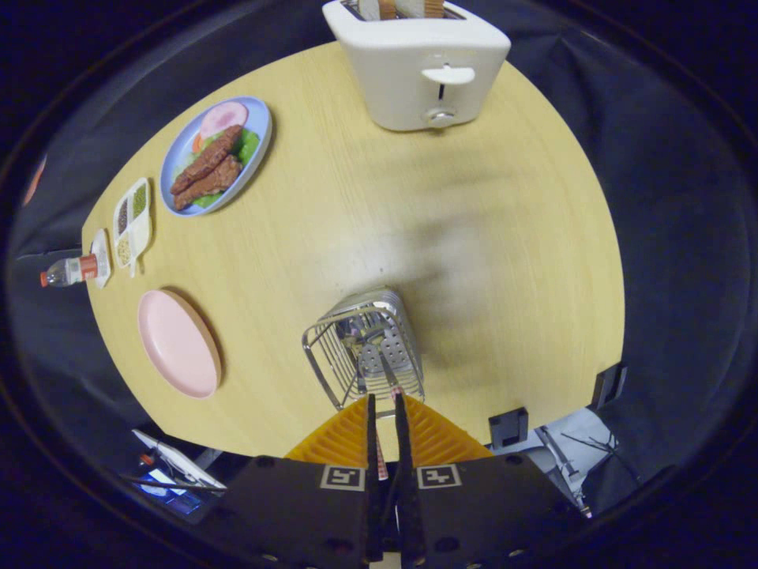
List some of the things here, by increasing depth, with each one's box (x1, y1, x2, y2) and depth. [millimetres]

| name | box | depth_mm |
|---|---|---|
| brown cooked meat | [170, 125, 242, 195] | 211 |
| brown cooked meat | [174, 155, 242, 210] | 221 |

